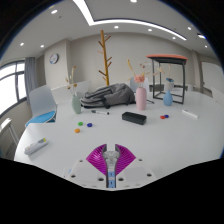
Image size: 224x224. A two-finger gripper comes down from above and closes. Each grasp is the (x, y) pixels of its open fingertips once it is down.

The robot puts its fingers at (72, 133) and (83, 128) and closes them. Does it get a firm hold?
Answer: Yes

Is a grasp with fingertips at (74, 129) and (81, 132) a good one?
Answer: Yes

